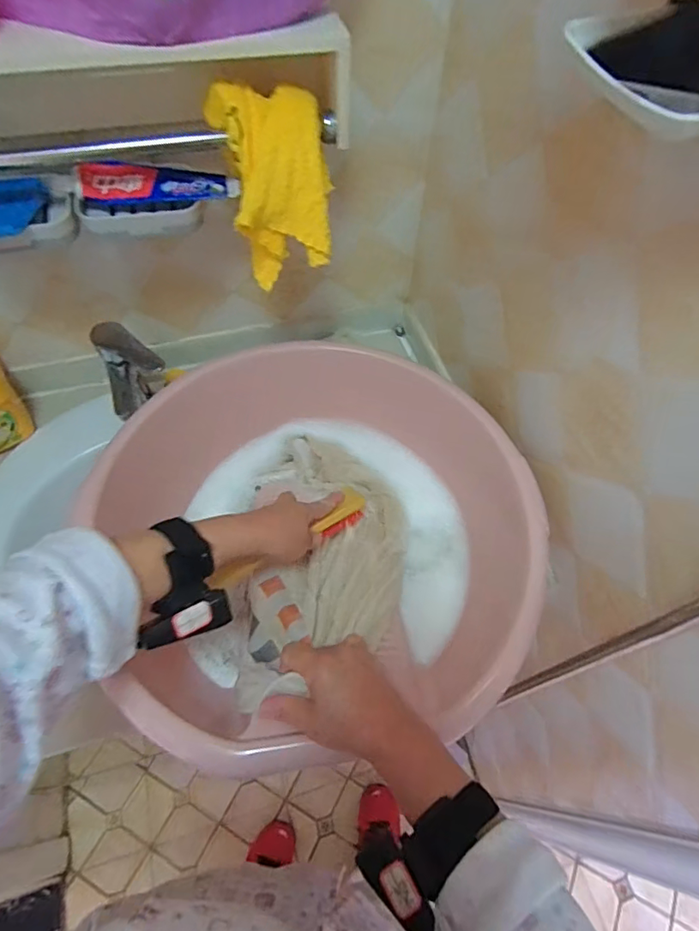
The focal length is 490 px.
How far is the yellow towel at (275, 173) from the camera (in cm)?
53.0
